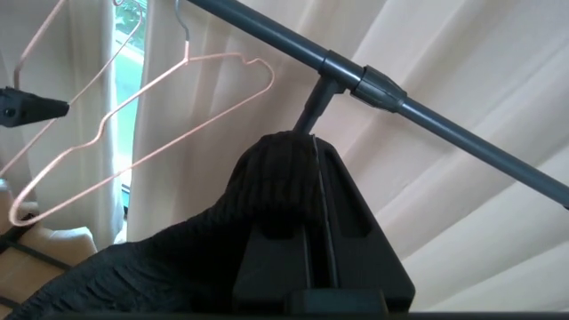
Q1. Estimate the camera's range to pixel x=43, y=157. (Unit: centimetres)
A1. 84.4 centimetres

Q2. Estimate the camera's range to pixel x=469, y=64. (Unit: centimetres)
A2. 39.0 centimetres

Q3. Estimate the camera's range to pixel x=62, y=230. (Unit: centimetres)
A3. 109.3 centimetres

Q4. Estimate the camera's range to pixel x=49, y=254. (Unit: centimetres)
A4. 102.3 centimetres

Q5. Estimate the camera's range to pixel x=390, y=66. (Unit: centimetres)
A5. 42.6 centimetres

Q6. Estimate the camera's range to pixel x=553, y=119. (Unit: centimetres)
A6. 42.2 centimetres

